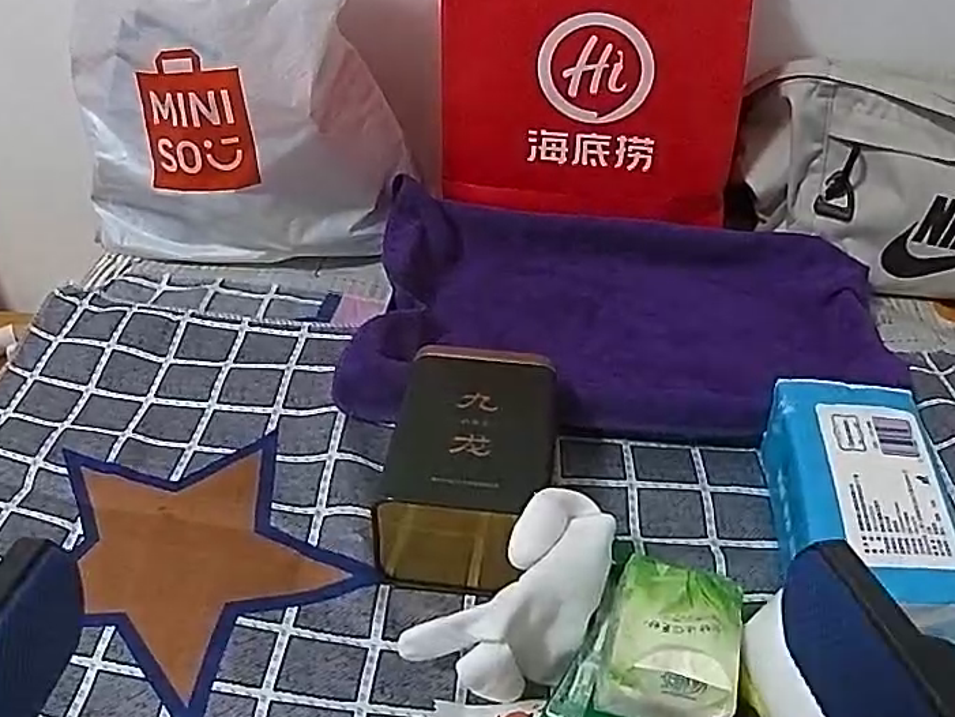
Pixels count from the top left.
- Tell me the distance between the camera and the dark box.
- 400 mm
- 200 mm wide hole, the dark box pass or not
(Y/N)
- Y
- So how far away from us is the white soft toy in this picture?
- 318 mm
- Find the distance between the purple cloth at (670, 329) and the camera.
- 572 mm
